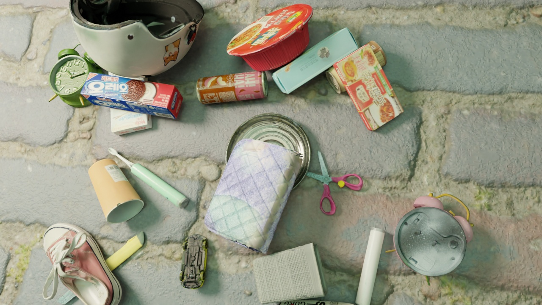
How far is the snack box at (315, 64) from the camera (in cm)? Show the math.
Endpoints: (277, 86), (353, 35)
Real size ≈ 18.7 cm
Size in pixels = √((353 − 277)² + (86 − 35)²) = 92 px
Focal length ≈ 390 px
Depth = focal length × real size ÷ size in pixels = 390 × 18.7 ÷ 92 = 79.3 cm
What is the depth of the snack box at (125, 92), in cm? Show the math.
Endpoints: (83, 86), (182, 103)
Real size ≈ 21.6 cm
Size in pixels = √((182 − 83)² + (103 − 86)²) = 100 px
Depth = focal length × real size ÷ size in pixels = 390 × 21.6 ÷ 100 = 84.2 cm
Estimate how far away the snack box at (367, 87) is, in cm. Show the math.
Endpoints: (348, 54), (389, 121)
Real size ≈ 15.4 cm
Size in pixels = √((389 − 348)² + (121 − 54)²) = 79 px
Depth = focal length × real size ÷ size in pixels = 390 × 15.4 ÷ 79 = 76.0 cm
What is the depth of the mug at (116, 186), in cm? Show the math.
Endpoints: (99, 160), (129, 219)
Real size ≈ 13.8 cm
Size in pixels = √((129 − 99)² + (219 − 160)²) = 66 px
Depth = focal length × real size ÷ size in pixels = 390 × 13.8 ÷ 66 = 81.5 cm
